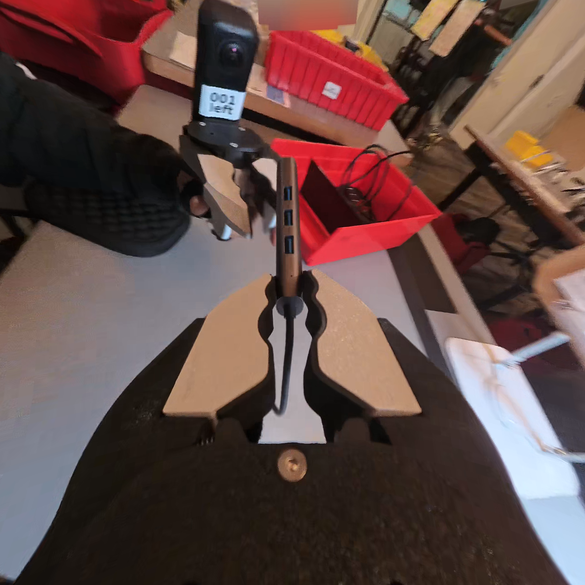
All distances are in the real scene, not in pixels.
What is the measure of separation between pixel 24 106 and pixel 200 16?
23.9cm

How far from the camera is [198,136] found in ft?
0.723

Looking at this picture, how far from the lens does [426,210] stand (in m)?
0.499

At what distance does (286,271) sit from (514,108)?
18.496ft

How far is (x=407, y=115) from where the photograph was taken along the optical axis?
326.9 centimetres

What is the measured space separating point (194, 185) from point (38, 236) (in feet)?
0.705

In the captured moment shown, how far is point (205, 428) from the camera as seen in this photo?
61 mm

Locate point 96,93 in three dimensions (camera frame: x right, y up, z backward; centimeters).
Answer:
(-45.2, 45.9, -56.4)

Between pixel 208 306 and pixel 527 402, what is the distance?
55.3 centimetres

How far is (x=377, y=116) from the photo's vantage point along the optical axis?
0.755m

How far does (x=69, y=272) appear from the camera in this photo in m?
0.281

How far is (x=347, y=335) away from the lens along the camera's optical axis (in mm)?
87

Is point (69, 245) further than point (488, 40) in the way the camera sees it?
No

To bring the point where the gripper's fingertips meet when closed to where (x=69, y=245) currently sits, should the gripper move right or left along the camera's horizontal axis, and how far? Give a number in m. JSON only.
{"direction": "left", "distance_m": 0.271}

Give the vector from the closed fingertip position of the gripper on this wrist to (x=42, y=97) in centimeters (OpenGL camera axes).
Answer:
(-27.2, 20.4, -12.4)

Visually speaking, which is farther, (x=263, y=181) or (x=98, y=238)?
(x=98, y=238)

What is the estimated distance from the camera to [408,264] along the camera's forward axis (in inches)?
21.08

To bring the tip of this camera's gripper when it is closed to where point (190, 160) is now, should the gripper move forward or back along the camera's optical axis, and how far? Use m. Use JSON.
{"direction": "forward", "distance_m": 0.059}

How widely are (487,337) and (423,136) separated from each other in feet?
13.335

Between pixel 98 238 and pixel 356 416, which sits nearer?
pixel 356 416

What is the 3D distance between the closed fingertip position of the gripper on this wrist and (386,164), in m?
0.528

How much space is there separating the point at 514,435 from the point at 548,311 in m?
0.199

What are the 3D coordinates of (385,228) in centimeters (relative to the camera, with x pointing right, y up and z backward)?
(15.4, 10.6, -40.8)

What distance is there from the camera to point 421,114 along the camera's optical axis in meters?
2.920

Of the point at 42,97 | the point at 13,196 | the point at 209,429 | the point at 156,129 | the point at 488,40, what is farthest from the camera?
the point at 488,40

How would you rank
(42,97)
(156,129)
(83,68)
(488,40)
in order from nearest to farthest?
(42,97), (156,129), (83,68), (488,40)

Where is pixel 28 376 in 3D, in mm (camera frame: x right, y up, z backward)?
(-237, -76, -221)
